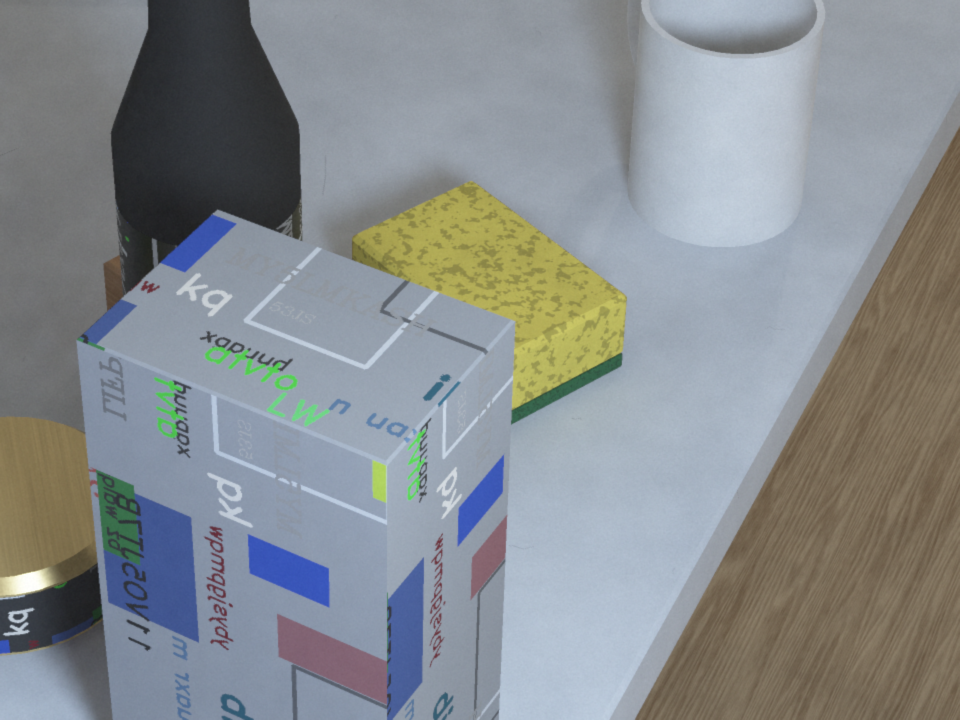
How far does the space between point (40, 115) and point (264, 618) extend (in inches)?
15.94

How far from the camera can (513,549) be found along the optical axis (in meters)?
0.911

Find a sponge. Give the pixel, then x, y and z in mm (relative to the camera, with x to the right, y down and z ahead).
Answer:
(508, 283), at (10, -28, 967)

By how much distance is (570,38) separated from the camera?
1151 millimetres

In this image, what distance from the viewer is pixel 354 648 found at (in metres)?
0.739

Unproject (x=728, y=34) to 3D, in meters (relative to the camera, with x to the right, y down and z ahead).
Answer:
(0.098, -0.128, 1.056)

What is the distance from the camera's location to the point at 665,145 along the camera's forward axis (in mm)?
1021

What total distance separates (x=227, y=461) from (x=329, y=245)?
12.78 inches

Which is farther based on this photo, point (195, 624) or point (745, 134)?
point (745, 134)

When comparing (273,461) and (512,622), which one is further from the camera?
(512,622)

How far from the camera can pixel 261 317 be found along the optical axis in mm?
731

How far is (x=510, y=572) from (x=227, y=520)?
18.8 cm

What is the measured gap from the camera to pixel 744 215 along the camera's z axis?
1033 mm

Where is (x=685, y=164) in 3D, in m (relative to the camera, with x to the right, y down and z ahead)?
(0.078, -0.074, 1.021)

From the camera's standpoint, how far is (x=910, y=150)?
3.588 ft

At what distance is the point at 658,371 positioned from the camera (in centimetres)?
98.4

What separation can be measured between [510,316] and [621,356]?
0.052m

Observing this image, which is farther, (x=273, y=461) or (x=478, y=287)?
(x=478, y=287)
